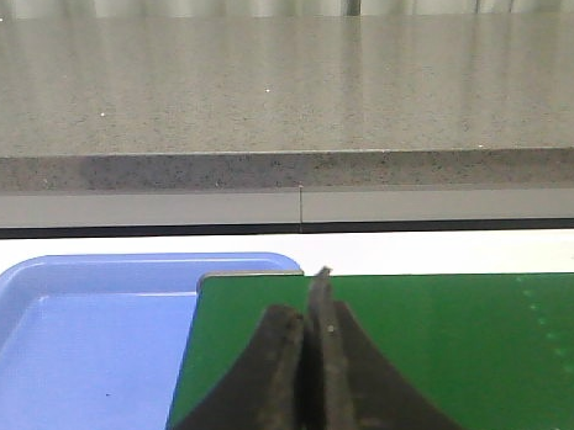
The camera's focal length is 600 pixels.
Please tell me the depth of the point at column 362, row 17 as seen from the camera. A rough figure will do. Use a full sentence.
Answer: The camera's distance to the point at column 362, row 17 comes out to 44 in.
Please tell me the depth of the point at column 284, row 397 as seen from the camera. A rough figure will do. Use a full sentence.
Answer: The camera's distance to the point at column 284, row 397 comes out to 3 in.
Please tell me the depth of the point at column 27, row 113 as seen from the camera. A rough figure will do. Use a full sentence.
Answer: The camera's distance to the point at column 27, row 113 comes out to 27 in.
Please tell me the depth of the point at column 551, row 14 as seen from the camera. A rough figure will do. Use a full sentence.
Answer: The camera's distance to the point at column 551, row 14 comes out to 43 in.
